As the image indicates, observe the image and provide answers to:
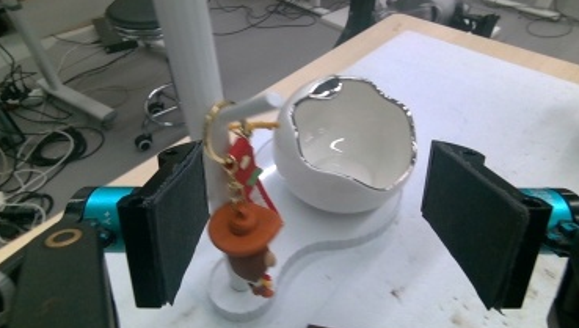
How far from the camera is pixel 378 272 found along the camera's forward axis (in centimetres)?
30.8

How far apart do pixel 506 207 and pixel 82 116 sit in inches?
66.98

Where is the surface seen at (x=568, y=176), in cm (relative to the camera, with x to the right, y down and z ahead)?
(32.3, 1.4, 39.4)

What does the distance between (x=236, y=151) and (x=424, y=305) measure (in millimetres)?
222

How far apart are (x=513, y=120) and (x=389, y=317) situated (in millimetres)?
346

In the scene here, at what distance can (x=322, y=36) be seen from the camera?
6.544 ft

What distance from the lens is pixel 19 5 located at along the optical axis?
1249 mm

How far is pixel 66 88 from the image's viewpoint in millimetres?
1497

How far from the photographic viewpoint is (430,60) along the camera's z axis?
1.896 ft

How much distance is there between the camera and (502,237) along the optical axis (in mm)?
74

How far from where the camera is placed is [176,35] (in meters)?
0.130

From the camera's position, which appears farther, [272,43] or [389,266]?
[272,43]

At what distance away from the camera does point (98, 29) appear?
6.422 ft

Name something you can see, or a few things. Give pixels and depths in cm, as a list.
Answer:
- keychain (243, 223): 18.0 cm
- post (189, 58): 13.7 cm

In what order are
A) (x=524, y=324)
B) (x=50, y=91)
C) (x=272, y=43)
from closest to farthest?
(x=524, y=324) → (x=50, y=91) → (x=272, y=43)

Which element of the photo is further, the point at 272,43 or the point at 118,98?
the point at 272,43

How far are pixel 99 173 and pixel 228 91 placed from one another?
2.162 feet

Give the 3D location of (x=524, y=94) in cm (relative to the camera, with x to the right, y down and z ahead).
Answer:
(35.3, -10.4, 51.0)
